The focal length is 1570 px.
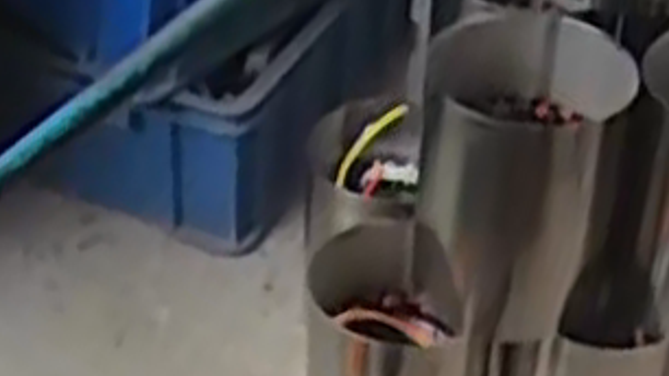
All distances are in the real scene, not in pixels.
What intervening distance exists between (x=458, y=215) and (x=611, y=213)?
0.362ft

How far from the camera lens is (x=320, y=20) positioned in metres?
1.313

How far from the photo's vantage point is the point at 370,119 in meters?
1.175

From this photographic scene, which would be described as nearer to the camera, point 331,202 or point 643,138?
point 643,138

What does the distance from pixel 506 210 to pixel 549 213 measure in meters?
0.025

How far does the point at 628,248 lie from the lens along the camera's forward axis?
1.012 m

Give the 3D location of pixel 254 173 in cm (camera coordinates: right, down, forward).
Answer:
(-6.5, -1.2, 128.3)

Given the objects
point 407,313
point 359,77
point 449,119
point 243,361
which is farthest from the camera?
point 359,77

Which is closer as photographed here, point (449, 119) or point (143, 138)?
point (449, 119)

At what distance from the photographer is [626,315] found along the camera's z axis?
3.511 feet

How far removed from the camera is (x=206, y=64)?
4.030 ft

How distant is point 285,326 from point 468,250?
1.104 ft

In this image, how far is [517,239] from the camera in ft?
3.067

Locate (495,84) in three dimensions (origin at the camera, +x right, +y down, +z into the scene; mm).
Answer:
(101, -65, 994)

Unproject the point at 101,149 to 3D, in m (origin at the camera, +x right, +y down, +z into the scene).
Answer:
(-0.186, -0.031, 1.256)

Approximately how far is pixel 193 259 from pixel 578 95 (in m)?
0.421

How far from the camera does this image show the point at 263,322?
1251mm

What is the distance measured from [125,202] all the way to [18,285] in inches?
4.38

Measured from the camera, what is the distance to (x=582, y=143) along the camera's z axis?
3.067 feet

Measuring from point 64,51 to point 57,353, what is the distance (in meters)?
0.233

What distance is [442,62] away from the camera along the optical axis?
1000 millimetres

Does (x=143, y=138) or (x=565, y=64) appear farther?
(x=143, y=138)

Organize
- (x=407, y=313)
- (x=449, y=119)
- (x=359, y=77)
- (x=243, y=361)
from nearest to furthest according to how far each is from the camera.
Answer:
(x=449, y=119)
(x=407, y=313)
(x=243, y=361)
(x=359, y=77)
